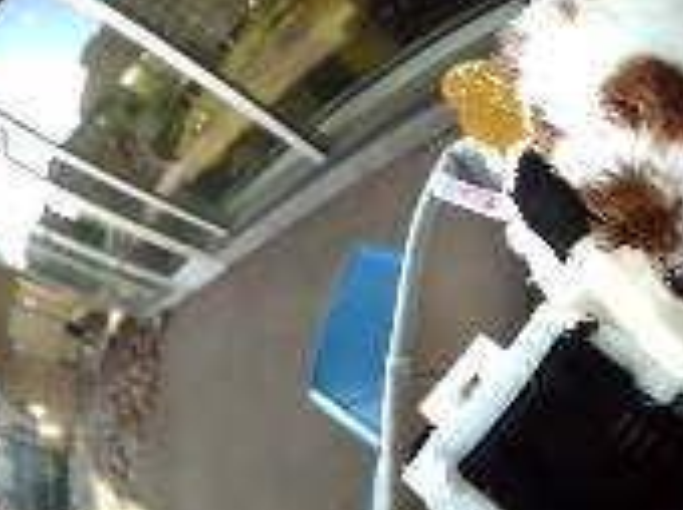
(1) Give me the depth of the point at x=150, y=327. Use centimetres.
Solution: 375.8 centimetres or so.
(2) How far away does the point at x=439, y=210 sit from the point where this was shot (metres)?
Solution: 0.141 metres from the camera.
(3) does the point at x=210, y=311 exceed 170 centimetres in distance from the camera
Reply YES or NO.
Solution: YES
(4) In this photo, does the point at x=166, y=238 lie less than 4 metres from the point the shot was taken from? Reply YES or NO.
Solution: YES
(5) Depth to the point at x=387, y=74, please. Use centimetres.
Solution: Close to 132.6 centimetres.
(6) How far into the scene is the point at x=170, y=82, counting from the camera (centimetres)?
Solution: 128.3 centimetres from the camera.
